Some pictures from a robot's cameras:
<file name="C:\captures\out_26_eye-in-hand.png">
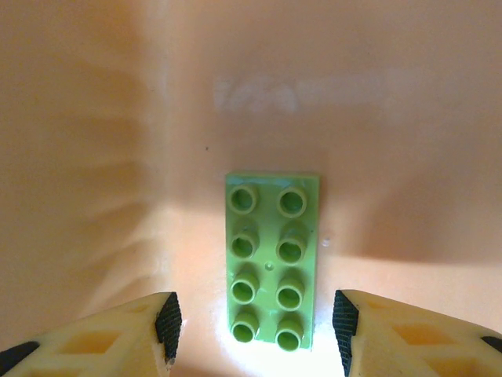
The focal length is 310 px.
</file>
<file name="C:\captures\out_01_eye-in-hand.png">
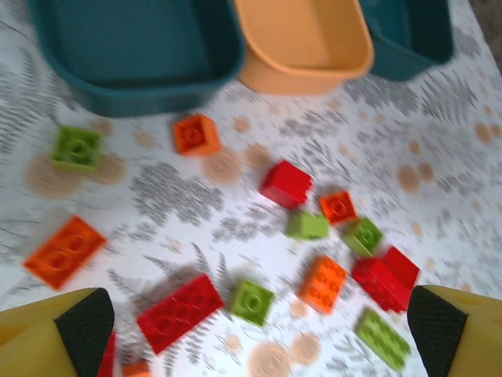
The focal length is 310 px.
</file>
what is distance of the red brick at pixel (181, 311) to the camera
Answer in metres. 0.243m
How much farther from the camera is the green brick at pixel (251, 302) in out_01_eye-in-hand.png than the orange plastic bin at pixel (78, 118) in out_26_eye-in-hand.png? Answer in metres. 0.179m
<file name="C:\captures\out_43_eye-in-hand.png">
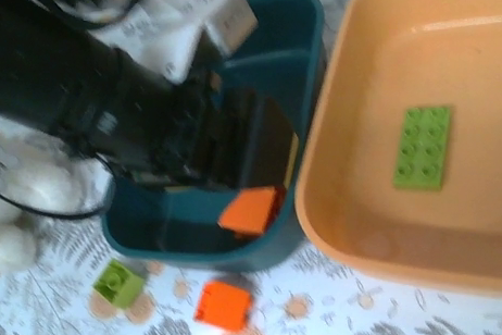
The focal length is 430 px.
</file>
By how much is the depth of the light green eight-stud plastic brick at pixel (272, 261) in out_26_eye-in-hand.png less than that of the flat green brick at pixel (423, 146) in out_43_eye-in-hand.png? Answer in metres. 0.196m
